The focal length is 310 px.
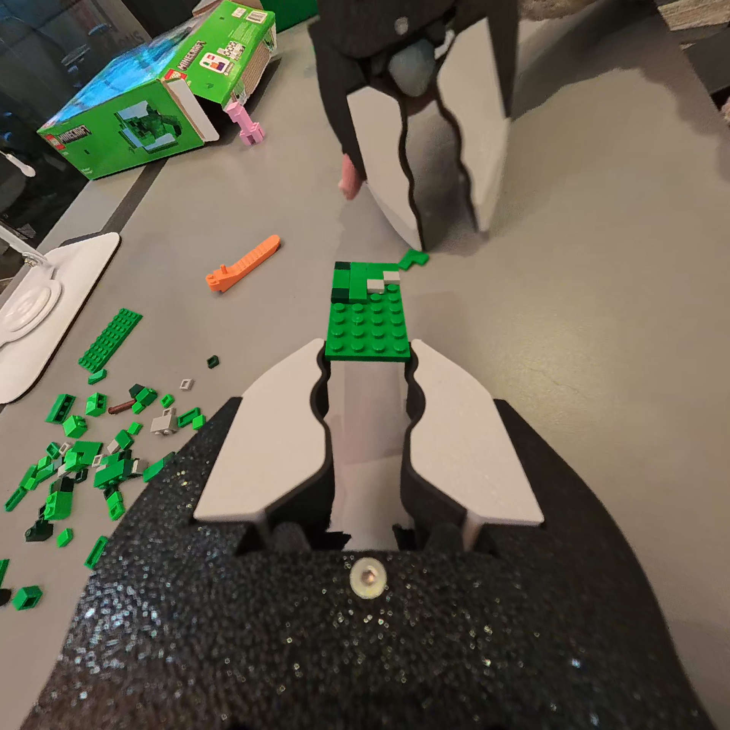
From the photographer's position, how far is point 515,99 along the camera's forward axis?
25.5cm

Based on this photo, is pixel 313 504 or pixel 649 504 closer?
pixel 313 504

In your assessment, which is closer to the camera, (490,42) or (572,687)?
(572,687)

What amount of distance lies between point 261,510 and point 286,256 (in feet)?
0.78

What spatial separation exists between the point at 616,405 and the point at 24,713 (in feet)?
1.09

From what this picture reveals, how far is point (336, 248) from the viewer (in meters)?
0.24

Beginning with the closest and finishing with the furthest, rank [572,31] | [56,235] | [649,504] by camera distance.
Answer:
[649,504], [572,31], [56,235]

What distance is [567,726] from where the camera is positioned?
0.04 meters

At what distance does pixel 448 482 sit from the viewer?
0.07 meters

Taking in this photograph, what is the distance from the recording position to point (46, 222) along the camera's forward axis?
7.354ft

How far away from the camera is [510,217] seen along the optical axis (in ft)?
0.67

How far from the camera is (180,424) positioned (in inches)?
8.25

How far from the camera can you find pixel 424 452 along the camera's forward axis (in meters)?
0.08

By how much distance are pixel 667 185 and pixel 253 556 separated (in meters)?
0.27

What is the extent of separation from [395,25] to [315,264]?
5.47 inches

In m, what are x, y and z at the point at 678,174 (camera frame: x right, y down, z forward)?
(0.182, -0.110, 0.177)

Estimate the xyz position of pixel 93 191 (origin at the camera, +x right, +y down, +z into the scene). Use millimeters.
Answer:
(-436, -278, 491)
